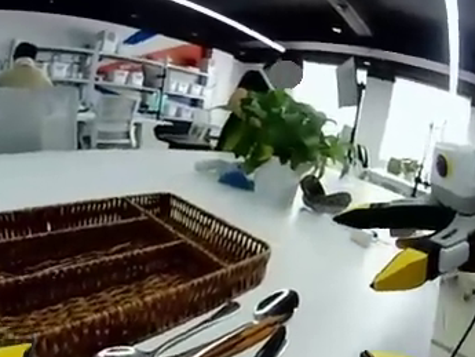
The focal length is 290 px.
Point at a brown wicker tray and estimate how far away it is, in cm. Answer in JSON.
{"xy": [83, 277], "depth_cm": 27.9}
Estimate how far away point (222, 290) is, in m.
0.319
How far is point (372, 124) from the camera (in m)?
3.910
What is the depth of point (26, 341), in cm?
16.3
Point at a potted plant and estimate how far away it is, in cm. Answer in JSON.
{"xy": [282, 144], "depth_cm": 70.7}
